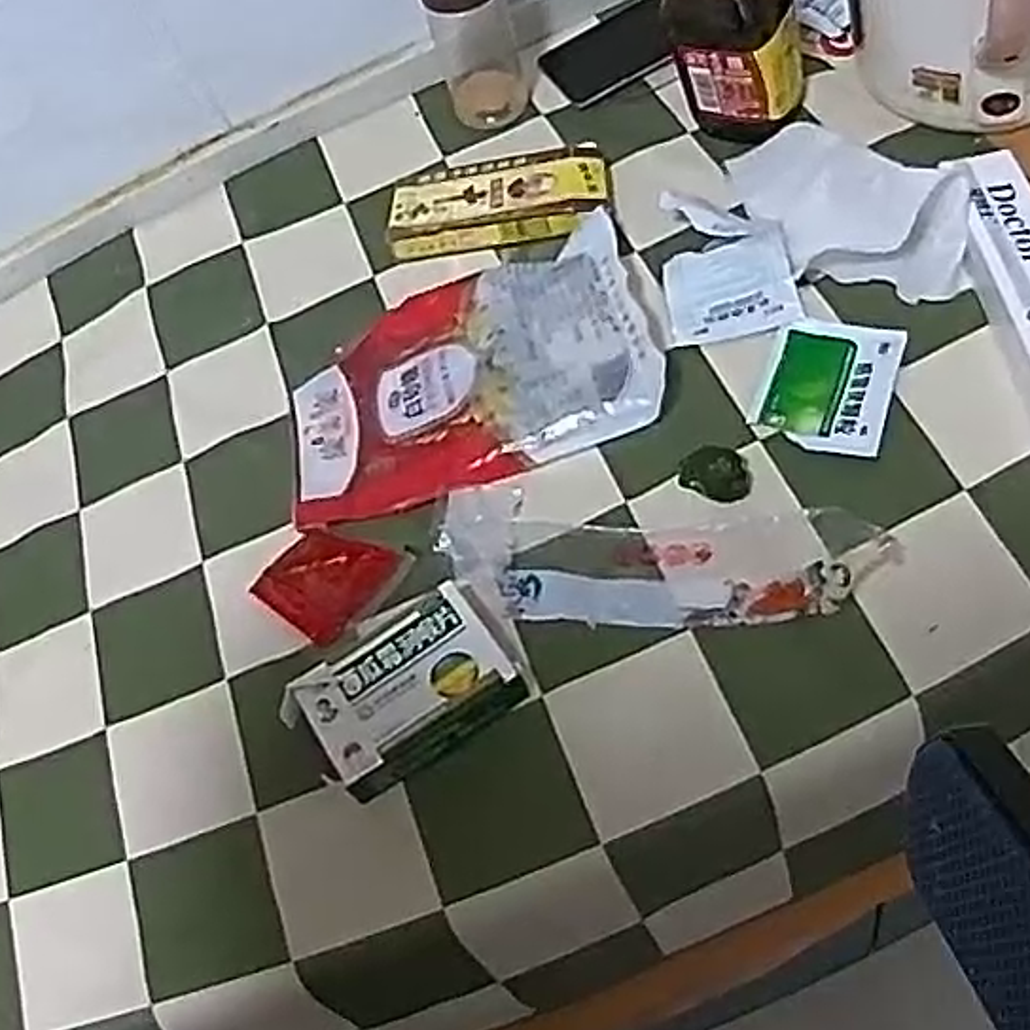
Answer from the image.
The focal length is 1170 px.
Suppose something hits the green packet at x=826, y=387 on the side opposite the jar. Does the green packet at x=826, y=387 move right or left in the image?
Answer: Left
A bar sliding in from the left side of the image would reach which one last, the jar or the green packet at x=826, y=387?
Answer: The green packet
